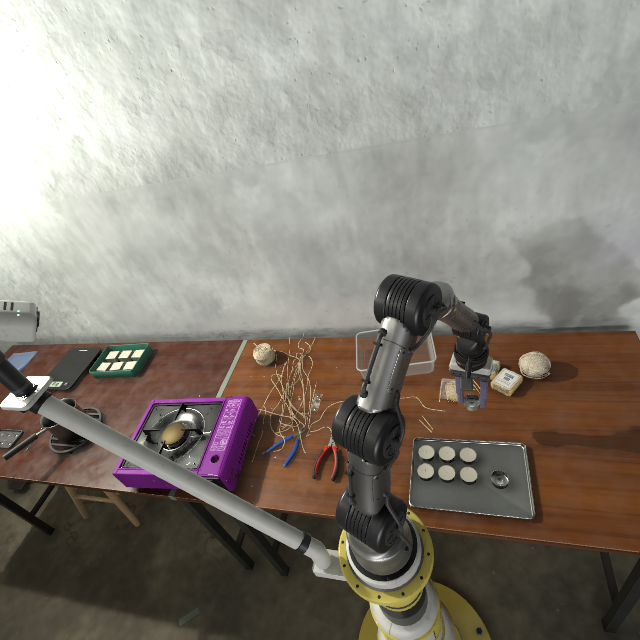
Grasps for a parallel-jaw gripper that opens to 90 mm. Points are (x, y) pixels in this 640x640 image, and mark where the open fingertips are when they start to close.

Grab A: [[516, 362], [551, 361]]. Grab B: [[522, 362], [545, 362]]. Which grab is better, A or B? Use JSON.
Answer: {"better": "A", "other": "too_narrow"}

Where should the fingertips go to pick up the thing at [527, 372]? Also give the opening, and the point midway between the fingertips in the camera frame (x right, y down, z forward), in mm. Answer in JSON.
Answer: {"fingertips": [[516, 366], [553, 365]], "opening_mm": 90, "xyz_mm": [570, 121, 1129]}

